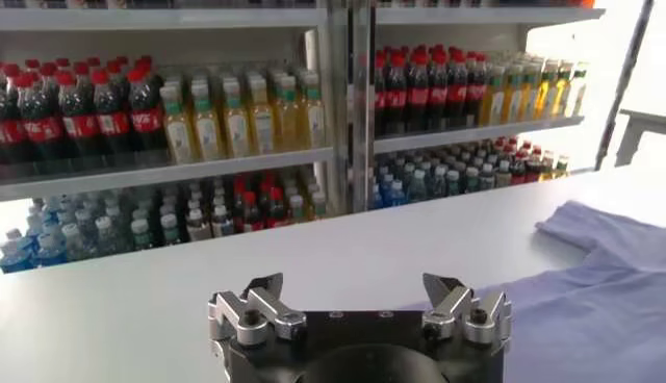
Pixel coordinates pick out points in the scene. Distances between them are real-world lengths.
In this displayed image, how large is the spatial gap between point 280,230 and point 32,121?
0.70 meters

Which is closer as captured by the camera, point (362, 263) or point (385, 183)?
point (362, 263)

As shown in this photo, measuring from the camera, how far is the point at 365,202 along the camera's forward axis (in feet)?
3.24

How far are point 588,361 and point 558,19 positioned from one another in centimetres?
118.8

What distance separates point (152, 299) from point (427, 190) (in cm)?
97.6

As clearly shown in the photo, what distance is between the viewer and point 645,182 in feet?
1.89

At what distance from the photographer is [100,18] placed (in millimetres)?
734

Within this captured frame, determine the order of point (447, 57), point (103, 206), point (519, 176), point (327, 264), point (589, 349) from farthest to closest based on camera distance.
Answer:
point (519, 176) → point (447, 57) → point (103, 206) → point (327, 264) → point (589, 349)

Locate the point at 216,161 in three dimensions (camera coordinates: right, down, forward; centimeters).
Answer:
(-30.5, -9.2, 90.0)

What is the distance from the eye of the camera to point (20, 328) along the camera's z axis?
310 mm

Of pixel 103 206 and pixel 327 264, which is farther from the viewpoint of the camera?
pixel 103 206

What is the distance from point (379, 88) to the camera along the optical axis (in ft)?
3.24

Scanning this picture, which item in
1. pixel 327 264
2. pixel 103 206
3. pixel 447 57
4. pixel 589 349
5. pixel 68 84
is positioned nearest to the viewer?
pixel 589 349

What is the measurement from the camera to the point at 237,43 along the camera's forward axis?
3.707 feet

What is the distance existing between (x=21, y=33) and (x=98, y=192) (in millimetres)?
488

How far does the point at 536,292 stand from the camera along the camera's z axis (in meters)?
0.34

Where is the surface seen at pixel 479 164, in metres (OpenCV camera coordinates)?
(0.533, -0.117, 1.250)

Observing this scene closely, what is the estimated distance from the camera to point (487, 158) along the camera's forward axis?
1.29 meters

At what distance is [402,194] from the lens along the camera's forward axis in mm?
1122

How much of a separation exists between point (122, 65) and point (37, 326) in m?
0.84

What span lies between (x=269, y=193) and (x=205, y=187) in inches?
9.66

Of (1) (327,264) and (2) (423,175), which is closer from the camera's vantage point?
(1) (327,264)

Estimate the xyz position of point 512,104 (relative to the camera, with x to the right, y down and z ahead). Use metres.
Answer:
(0.601, -0.309, 1.143)
